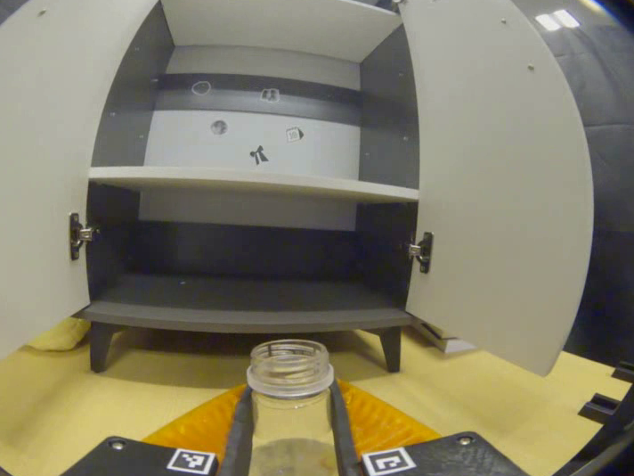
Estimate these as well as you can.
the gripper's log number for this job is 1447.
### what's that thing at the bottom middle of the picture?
it's a clear, open-topped jar or bottle with a threaded neck.

### How far does the surface at x=523, y=288 sit from the surface at x=52, y=259? Roughly is fine.
48 cm.

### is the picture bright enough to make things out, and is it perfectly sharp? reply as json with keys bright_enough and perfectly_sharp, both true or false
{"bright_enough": true, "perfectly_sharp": false}

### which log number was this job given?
log number 1447

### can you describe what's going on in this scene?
a gripper with orange parts is holding a clear container in front of a cabinet with both doors wide open. the cabinet is dark grey and white, with a few small stickers or markings on its back panel. it stands on short dark legs on a pale yellowish surface.

### Measure how far the bottle at pixel x=290, y=444 and the cabinet at pixel x=252, y=184 are from each other. Roughly is fine.
34 cm.

